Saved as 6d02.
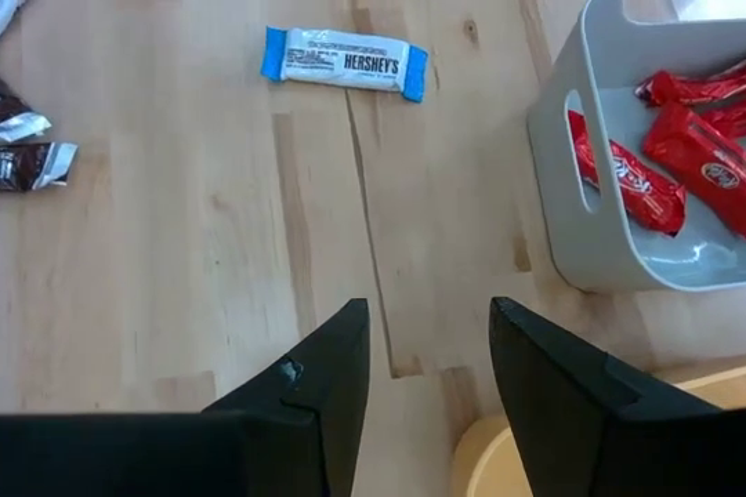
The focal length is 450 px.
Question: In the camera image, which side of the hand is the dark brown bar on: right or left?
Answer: left

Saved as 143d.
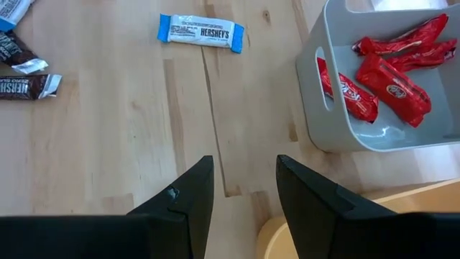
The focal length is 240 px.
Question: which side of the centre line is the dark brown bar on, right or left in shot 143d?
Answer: left

